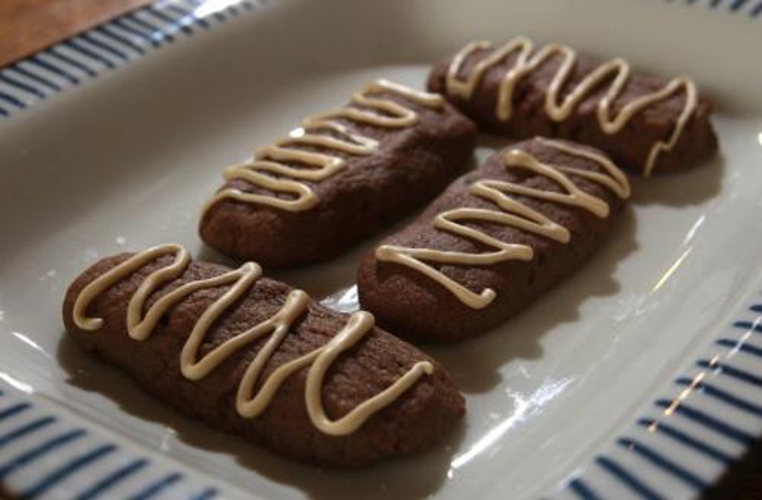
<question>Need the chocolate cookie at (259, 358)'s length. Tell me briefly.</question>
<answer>It comes to about 0.070 metres.</answer>
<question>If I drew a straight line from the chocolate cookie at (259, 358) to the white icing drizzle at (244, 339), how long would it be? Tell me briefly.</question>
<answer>I'd say 0.006 metres.</answer>
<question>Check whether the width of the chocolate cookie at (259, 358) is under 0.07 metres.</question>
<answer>yes</answer>
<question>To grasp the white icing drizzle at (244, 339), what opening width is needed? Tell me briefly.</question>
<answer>Around 0.025 metres, I'd say.</answer>
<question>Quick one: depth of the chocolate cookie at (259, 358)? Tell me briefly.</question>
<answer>Looks like 0.241 metres.</answer>
